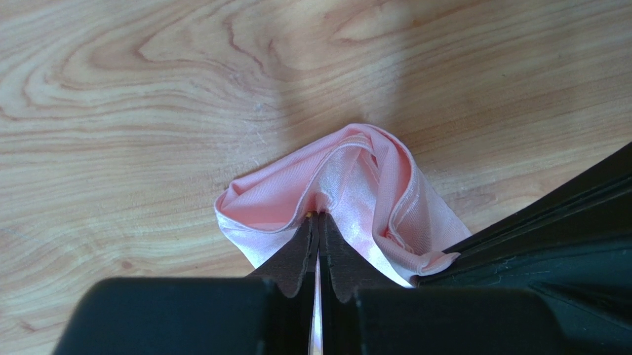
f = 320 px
| point column 474, row 141 camera range (centimetres) | 14.9 |
| sensor-to-point column 274, row 204 distance (centimetres) | 14.8 |
| distance between point column 57, row 196 and point column 75, row 172 (centimetres) | 1.8 |
| depth order point column 313, row 98 vs point column 194, row 231 - farther | point column 194, row 231 |
| point column 57, row 196 distance to camera (centimetres) | 15.7 |
| point column 546, row 171 distance from lens (centimetres) | 15.5 |
| point column 75, row 172 range from camera (centimetres) | 15.3 |
